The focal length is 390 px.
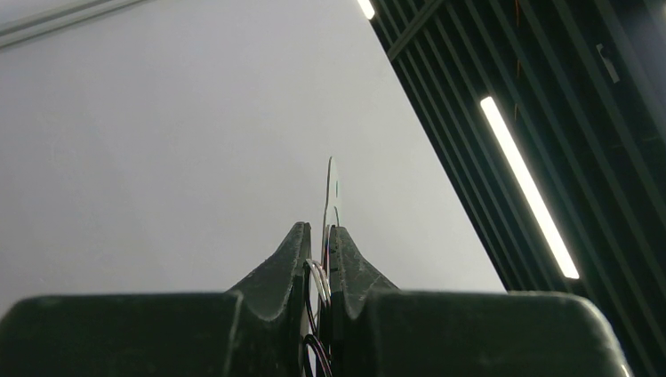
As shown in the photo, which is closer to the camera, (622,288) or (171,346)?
(171,346)

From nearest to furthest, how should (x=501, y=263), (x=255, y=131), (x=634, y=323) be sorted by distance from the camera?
(x=255, y=131) → (x=634, y=323) → (x=501, y=263)

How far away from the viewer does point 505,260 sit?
3.073 metres

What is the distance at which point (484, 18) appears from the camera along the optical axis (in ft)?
7.633

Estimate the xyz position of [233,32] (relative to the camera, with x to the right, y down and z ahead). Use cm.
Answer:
(-20.4, -31.9, 77.4)

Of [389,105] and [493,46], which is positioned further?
[493,46]

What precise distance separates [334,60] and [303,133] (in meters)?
0.179

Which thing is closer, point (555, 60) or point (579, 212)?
point (555, 60)

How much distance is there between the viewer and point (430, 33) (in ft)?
8.989

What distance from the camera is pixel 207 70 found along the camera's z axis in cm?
75.3

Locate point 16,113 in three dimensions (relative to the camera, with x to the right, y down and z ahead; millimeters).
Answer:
(-566, -134, 662)

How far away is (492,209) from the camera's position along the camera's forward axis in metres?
2.940

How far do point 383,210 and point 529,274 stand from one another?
8.334 ft

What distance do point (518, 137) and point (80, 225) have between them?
2504mm

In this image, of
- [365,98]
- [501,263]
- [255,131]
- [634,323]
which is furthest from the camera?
[501,263]

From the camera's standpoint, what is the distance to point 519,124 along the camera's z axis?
8.244ft

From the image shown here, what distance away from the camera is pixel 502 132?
2.565m

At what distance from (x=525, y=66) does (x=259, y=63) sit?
1898 millimetres

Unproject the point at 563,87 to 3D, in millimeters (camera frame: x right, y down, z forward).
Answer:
(1219, -535, 2046)

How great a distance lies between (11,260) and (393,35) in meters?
2.929

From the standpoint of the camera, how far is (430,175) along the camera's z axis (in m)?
0.846

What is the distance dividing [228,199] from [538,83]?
2040 millimetres

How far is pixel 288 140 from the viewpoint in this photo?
0.777m
